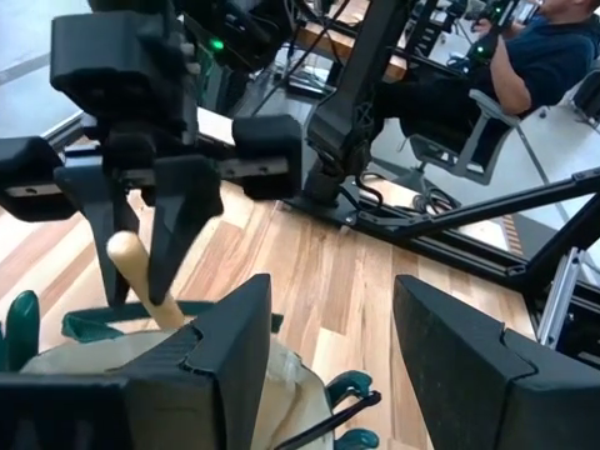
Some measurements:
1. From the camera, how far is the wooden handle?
7.7 in
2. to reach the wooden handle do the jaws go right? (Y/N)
N
